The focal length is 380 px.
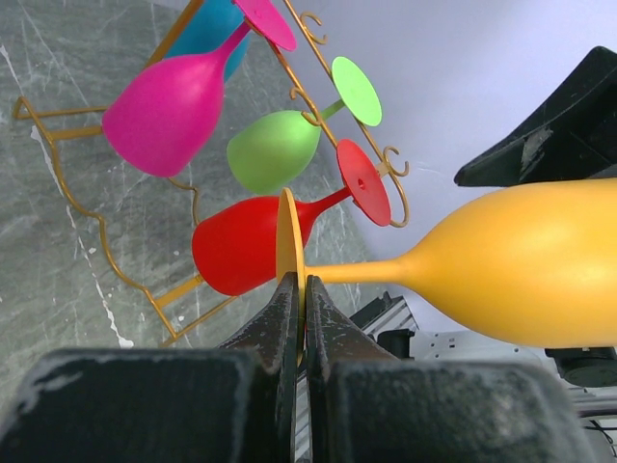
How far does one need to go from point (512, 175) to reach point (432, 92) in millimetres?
592

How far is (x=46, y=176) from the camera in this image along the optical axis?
0.457 m

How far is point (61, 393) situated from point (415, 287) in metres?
0.158

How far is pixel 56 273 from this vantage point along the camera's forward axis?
425 millimetres

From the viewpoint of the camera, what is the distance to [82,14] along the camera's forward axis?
58.3cm

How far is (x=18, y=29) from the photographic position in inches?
19.78

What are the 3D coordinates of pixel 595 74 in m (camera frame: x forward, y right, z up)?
(0.236, 0.182, 0.101)

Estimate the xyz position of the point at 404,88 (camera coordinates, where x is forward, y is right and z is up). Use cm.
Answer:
(82.3, 21.3, 32.0)

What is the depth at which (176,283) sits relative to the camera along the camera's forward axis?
0.525 m

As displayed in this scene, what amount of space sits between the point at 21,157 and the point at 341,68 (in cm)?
39.0

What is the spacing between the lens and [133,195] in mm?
529

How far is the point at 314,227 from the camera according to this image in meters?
0.796

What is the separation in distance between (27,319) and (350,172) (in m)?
0.369

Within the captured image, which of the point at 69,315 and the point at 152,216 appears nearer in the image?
the point at 69,315

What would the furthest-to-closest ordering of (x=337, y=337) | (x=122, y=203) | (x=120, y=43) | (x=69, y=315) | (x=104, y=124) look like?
(x=120, y=43)
(x=122, y=203)
(x=69, y=315)
(x=104, y=124)
(x=337, y=337)

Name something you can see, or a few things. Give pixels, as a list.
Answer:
- orange wine glass [525,265]

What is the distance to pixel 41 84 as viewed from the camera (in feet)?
1.628

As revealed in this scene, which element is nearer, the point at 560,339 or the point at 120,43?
the point at 560,339
